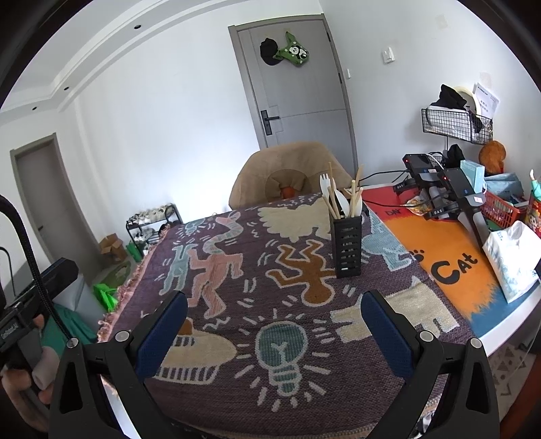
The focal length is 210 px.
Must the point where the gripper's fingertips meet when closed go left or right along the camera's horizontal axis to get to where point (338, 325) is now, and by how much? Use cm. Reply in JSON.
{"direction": "right", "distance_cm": 9.2}

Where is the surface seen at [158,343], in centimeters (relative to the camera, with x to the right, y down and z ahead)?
(-5.0, 4.8, 7.0)

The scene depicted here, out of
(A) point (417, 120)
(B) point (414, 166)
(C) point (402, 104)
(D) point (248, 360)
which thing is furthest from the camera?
(C) point (402, 104)

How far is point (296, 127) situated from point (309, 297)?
161.7cm

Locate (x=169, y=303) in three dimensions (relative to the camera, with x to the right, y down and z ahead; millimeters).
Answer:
(-50, 34, 88)

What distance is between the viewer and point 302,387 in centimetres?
20.1

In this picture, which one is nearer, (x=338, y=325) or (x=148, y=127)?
(x=338, y=325)

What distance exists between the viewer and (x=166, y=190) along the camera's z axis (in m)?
1.863

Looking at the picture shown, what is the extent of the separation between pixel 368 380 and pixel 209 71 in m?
2.024

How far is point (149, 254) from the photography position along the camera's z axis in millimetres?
581

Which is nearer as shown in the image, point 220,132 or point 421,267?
point 421,267

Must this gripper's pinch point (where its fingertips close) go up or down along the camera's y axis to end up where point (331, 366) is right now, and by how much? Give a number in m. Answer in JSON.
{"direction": "down", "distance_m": 0.133}

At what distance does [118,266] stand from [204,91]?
7.173 feet

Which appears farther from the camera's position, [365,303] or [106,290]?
[106,290]

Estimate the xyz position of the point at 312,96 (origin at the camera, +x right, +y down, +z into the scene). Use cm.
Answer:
(32.3, -114.0, 145.0)

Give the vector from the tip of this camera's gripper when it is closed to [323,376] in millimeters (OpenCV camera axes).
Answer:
(60, 142, 79)

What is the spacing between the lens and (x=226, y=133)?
1618 mm

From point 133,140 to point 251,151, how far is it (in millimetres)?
1231

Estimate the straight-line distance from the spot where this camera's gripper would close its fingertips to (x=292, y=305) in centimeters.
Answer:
21.1

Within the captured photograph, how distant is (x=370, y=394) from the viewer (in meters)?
0.167

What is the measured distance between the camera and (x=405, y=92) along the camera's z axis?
691 millimetres

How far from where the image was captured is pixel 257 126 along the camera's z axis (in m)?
1.589

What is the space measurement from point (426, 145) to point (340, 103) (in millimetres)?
1050

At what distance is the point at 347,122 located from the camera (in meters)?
1.562

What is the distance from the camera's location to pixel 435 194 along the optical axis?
401 millimetres

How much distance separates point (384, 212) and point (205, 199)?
5.708 feet

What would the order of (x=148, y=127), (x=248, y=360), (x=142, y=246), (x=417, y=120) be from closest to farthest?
1. (x=248, y=360)
2. (x=417, y=120)
3. (x=148, y=127)
4. (x=142, y=246)
